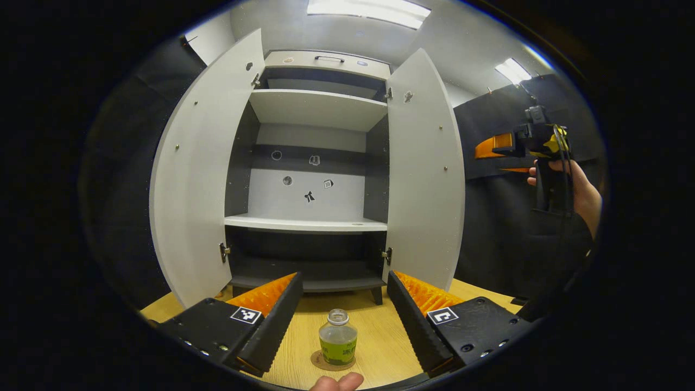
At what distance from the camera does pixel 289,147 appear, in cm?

64.0 centimetres

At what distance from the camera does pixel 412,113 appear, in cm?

37.2 centimetres

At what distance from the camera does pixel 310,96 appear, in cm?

44.8 centimetres

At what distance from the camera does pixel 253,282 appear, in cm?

37.7 centimetres

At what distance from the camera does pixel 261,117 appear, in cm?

54.5 centimetres

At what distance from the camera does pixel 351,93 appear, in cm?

61.1 centimetres

